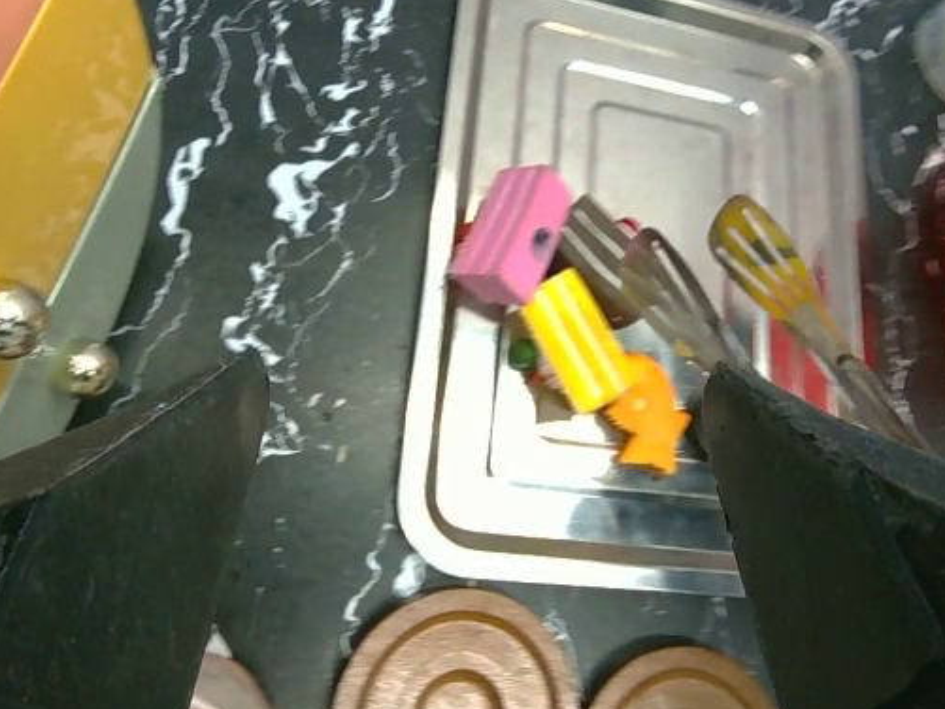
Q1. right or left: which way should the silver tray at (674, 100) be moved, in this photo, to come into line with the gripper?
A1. left

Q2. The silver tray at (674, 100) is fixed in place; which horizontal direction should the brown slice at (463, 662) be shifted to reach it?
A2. right

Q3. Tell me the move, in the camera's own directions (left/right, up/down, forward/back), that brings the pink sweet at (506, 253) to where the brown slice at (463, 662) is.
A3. 1.9 cm left; 18.1 cm down; 1.5 cm back

